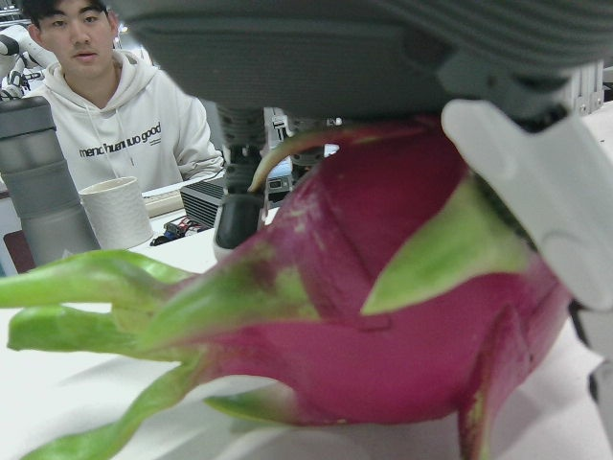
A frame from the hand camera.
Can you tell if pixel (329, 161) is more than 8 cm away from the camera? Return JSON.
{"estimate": true}
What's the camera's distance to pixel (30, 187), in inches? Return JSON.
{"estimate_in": 20.0}
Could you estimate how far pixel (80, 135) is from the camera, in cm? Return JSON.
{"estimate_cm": 113.0}
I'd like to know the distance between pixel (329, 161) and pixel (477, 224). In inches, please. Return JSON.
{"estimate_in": 1.5}
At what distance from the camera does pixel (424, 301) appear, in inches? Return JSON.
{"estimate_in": 3.8}
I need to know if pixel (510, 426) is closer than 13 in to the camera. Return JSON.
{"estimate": true}
